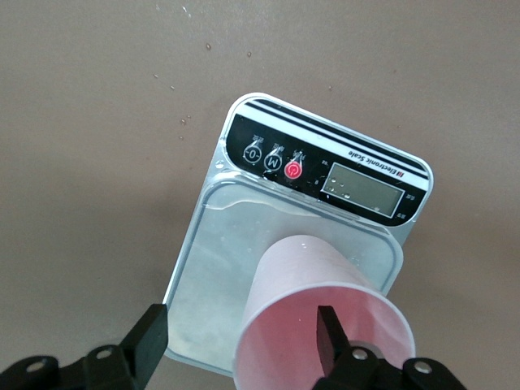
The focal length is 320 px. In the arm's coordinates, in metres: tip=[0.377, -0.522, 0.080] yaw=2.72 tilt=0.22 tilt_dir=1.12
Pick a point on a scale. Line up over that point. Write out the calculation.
Scale: pixel (291, 172)
Spot straight below the gripper: (242, 317)
Gap right in the image ≈ 0.031 m
Gap up in the image ≈ 0.061 m
Image right, in the arm's axes = (cos(yaw), sin(yaw)) = (cos(2.72), sin(2.72)) = (-0.912, 0.409)
Image up, in the arm's axes = (-sin(yaw), cos(yaw)) = (-0.409, -0.912)
Move = gap right × image right + gap up × image up = 0.031 × (-0.912, 0.409) + 0.061 × (-0.409, -0.912) = (-0.053, -0.043) m
New position = tip + move = (0.377, -0.522) + (-0.053, -0.043) = (0.324, -0.565) m
Length of the move = √((-0.053)² + (-0.043)²) = 0.068 m
Lined up before the move (within 0.02 m)? 0.068 ≥ 0.02, so no
